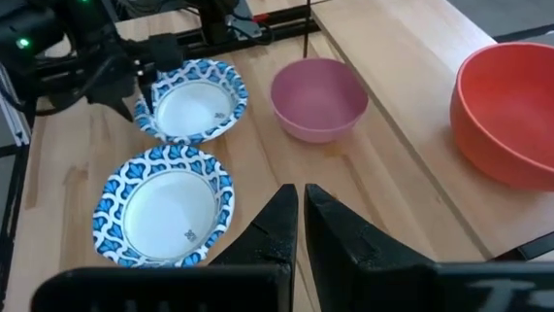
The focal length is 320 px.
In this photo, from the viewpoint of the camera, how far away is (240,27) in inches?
24.71

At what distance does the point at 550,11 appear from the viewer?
2003 mm

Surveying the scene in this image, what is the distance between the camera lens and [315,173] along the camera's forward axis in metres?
0.478

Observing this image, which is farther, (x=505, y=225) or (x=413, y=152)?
(x=413, y=152)

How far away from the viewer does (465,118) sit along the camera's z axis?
264mm

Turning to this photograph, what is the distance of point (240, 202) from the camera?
1.500 feet

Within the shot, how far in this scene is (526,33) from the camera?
189.9 centimetres

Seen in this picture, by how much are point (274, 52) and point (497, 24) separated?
200.8 centimetres

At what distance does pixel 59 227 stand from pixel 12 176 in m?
0.138

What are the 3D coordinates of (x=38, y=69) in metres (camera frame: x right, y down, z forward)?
(-0.450, -0.163, 0.585)

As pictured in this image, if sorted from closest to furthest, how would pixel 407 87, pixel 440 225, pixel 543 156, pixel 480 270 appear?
1. pixel 480 270
2. pixel 543 156
3. pixel 407 87
4. pixel 440 225

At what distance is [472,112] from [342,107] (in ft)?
0.707

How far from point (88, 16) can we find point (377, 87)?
0.348 meters

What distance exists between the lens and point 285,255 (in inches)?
2.45

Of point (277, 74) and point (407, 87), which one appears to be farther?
point (277, 74)

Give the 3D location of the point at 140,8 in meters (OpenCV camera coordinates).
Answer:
(-0.723, -0.779, 1.640)

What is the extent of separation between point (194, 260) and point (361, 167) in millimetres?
271

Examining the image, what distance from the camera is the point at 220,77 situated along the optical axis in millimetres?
548

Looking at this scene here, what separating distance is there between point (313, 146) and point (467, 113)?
267mm

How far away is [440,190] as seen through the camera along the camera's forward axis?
0.304 m

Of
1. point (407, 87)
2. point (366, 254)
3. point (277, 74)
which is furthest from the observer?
point (277, 74)

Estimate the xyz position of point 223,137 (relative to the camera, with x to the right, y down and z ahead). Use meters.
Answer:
(-0.088, -0.030, 0.519)

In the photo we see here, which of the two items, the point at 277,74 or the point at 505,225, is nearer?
the point at 505,225
